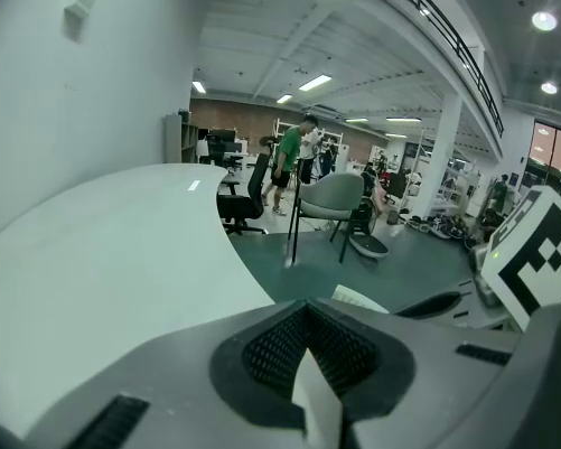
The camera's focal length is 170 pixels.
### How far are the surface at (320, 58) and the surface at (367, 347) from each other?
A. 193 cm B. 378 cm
B

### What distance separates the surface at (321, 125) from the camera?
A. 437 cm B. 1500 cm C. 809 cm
A

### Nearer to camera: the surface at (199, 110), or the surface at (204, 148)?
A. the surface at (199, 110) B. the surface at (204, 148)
B

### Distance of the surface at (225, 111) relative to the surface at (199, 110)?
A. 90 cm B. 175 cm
A

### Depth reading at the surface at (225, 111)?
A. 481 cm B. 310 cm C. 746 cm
A

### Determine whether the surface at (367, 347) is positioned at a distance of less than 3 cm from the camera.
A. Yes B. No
B

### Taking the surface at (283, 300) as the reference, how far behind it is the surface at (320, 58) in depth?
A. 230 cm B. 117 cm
B

